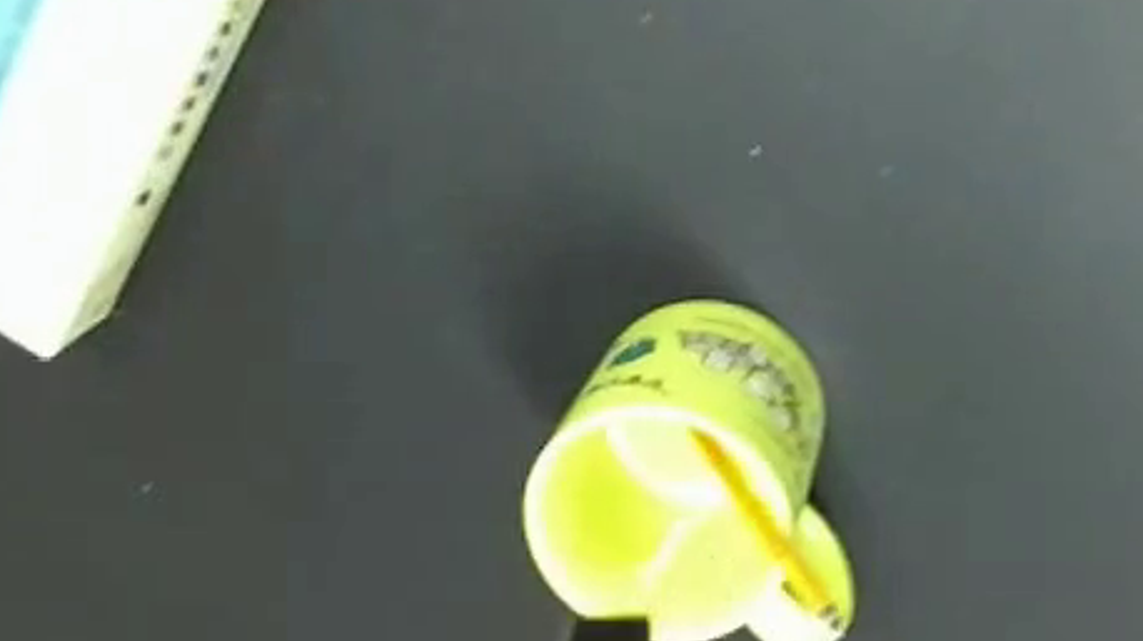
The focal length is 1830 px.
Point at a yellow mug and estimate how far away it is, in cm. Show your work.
Pixel: (645, 544)
Edges: (527, 480), (809, 480)
Size in the image = 809 - 527 = 282 px
True size ≈ 8.9 cm
Depth = focal length * true size / size in the image = 1830 * 8.9 / 282 = 57.8 cm
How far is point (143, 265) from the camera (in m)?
0.671
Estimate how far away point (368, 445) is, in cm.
69.3
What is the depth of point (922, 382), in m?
0.653
